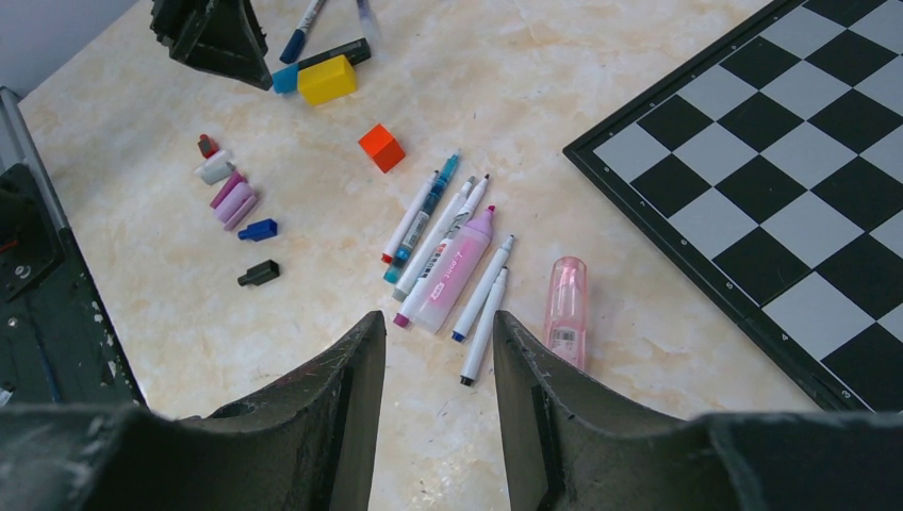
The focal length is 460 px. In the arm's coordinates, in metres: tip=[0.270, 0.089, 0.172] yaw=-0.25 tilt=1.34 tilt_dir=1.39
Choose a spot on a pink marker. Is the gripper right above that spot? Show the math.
Pink marker: at (449, 276)
Going straight down, the gripper lands at: (512, 402)
Offset right in the picture ≈ -0.036 m
Offset up in the picture ≈ 0.085 m
Picture right, in the arm's axes = (cos(yaw), sin(yaw)) = (cos(-0.25), sin(-0.25)) = (0.969, -0.247)
Picture up, in the arm's axes = (-sin(yaw), cos(yaw)) = (0.247, 0.969)
Move = offset right × picture right + offset up × picture up = -0.036 × (0.969, -0.247) + 0.085 × (0.247, 0.969) = (-0.014, 0.091) m
Goal = tip + move = (0.270, 0.089) + (-0.014, 0.091) = (0.256, 0.180) m
Length of the move = √((-0.014)² + 0.091²) = 0.092 m
Lined up (within 0.02 m)? 0.092 ≥ 0.02, so no
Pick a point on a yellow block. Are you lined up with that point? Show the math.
Yellow block: at (327, 80)
Going straight down, the gripper lands at: (512, 402)
Offset right in the picture ≈ -0.152 m
Offset up in the picture ≈ 0.293 m
Picture right, in the arm's axes = (cos(yaw), sin(yaw)) = (cos(-0.25), sin(-0.25)) = (0.969, -0.247)
Picture up, in the arm's axes = (-sin(yaw), cos(yaw)) = (0.247, 0.969)
Move = offset right × picture right + offset up × picture up = -0.152 × (0.969, -0.247) + 0.293 × (0.247, 0.969) = (-0.075, 0.321) m
Goal = tip + move = (0.270, 0.089) + (-0.075, 0.321) = (0.195, 0.410) m
Length of the move = √((-0.075)² + 0.321²) = 0.330 m
Lined up (within 0.02 m)? 0.330 ≥ 0.02, so no
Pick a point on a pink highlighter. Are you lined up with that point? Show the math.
Pink highlighter: at (565, 313)
Going straight down, the gripper lands at: (512, 402)
Offset right in the picture ≈ 0.040 m
Offset up in the picture ≈ 0.047 m
Picture right, in the arm's axes = (cos(yaw), sin(yaw)) = (cos(-0.25), sin(-0.25)) = (0.969, -0.247)
Picture up, in the arm's axes = (-sin(yaw), cos(yaw)) = (0.247, 0.969)
Move = offset right × picture right + offset up × picture up = 0.040 × (0.969, -0.247) + 0.047 × (0.247, 0.969) = (0.050, 0.036) m
Goal = tip + move = (0.270, 0.089) + (0.050, 0.036) = (0.320, 0.125) m
Length of the move = √(0.050² + 0.036²) = 0.062 m
Lined up (within 0.02 m)? 0.062 ≥ 0.02, so no
